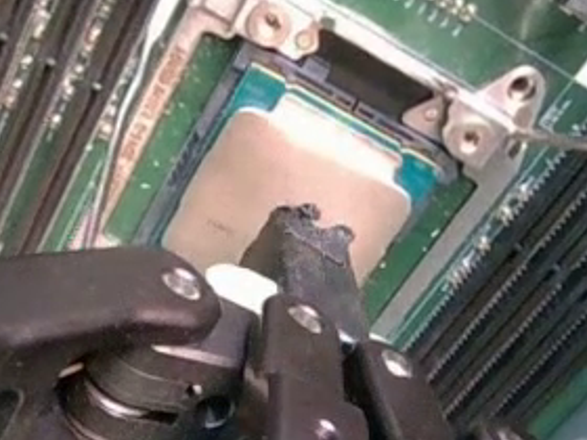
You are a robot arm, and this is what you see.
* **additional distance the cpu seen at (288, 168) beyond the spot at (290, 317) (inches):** 2.1
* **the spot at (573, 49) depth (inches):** 6.7
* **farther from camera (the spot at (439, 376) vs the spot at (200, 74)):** spot at (439, 376)
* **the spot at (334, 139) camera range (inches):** 6.7
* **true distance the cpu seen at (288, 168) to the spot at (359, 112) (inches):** 0.7
